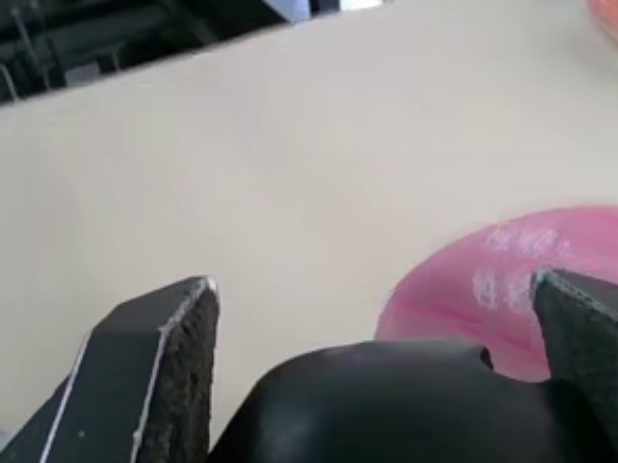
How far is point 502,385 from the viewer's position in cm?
7.9

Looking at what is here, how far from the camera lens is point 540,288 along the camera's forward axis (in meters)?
0.096

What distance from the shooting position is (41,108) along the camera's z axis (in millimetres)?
784

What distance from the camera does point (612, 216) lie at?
0.308m

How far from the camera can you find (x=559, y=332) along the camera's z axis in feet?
0.295

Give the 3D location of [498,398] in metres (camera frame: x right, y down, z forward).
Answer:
(0.018, 0.016, 0.077)

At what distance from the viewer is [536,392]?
8.0cm

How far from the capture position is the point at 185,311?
0.082 meters

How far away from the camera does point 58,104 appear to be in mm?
784

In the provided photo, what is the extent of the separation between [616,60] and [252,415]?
723 mm

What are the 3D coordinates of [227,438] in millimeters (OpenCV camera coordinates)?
(-8, 20, 81)

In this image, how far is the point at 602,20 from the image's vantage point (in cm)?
71.7

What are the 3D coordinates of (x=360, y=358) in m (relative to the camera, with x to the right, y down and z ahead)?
(0.005, 0.013, 0.082)
